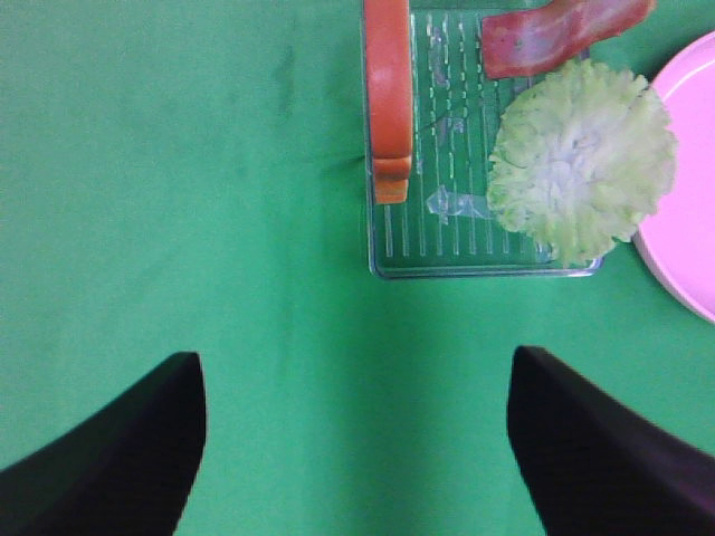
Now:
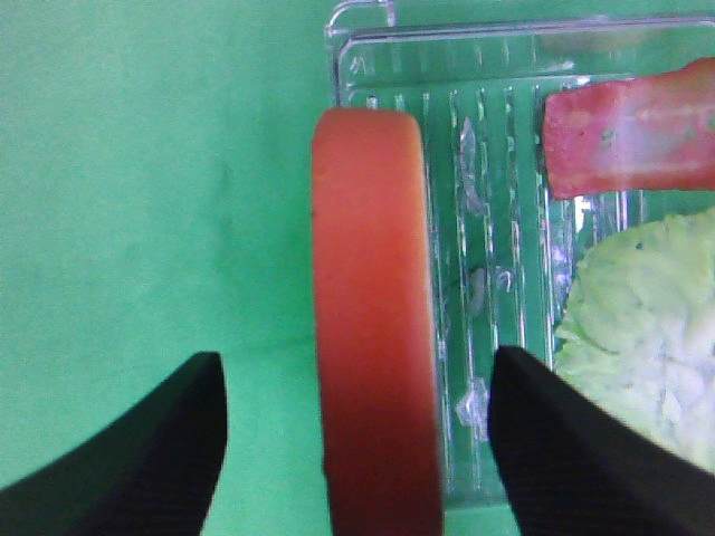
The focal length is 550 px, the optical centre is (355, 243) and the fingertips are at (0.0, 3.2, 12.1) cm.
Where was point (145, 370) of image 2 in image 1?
[236, 170]
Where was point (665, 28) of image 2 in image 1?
out of view
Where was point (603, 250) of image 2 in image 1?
[516, 105]
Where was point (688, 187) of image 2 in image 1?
[559, 62]
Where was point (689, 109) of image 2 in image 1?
[559, 19]
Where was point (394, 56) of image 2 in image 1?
out of view
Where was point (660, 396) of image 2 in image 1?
[549, 187]
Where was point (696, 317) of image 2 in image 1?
[564, 129]
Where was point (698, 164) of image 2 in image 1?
[564, 46]
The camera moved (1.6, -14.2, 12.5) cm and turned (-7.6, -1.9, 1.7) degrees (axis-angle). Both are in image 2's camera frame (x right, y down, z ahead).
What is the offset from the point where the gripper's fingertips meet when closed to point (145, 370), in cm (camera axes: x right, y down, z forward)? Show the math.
Match in image 1: (236, 170)
Lens distortion: small
With the camera's turn undone = (236, 170) rotated by (7.6, 1.9, -1.7) degrees = (249, 98)
Shift in y = 98 - 370 = -272 px
Pixels from centre = 98 - 243 = -145 px
Depth = (focal length * move down - pixels from centre * move ahead) / shift = (550 * (-14.2) - (-145) * 12.5) / (-272) = (-7810 - (-1812.5)) / (-272) = -5997.5 / (-272) = 22.0 cm
Right of the camera: about -8.3 cm
Down from the camera: about 5.0 cm
Offset = (right, down, depth) - fingertips = (-8.3, 5.0, 22.0) - (0.0, 3.2, 12.1) = (-8.3, 1.8, 9.9) cm
Between the fingers? no
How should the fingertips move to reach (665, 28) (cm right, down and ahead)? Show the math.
Match in image 1: out of view, so can't triangulate
Depth by eye: about 18.2 cm
Right of the camera: about 10.1 cm
Down from the camera: about -7.0 cm
Offset = (right, down, depth) - fingertips = (10.1, -7.0, 18.2) - (0.0, 3.2, 12.1) = (10.1, -10.2, 6.1) cm
Between the fingers? no
